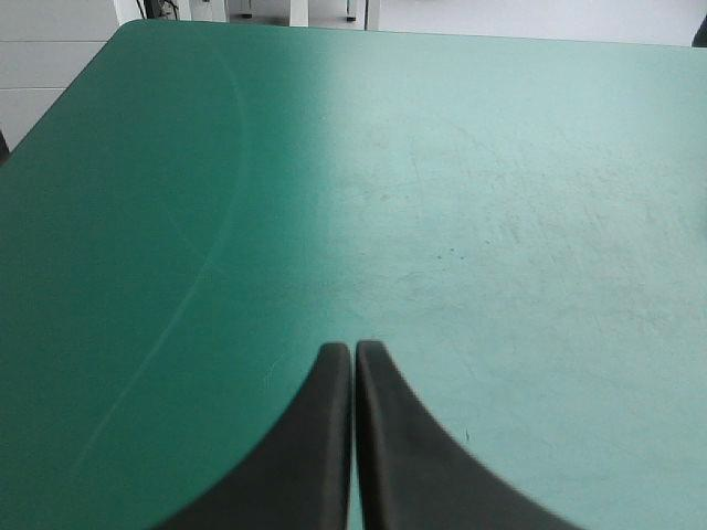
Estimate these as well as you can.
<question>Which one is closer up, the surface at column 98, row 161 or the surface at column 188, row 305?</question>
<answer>The nearer one is the surface at column 188, row 305.</answer>
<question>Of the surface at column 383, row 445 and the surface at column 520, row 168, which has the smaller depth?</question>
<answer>The closer one is the surface at column 383, row 445.</answer>
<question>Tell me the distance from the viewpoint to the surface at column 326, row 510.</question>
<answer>Depth: 6.1 cm.</answer>
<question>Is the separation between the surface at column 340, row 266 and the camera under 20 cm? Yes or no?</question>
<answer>no</answer>
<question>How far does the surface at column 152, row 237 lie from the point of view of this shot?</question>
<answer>Roughly 39.9 cm.</answer>
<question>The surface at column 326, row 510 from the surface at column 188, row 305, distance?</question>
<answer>It comes to 30.9 cm.</answer>
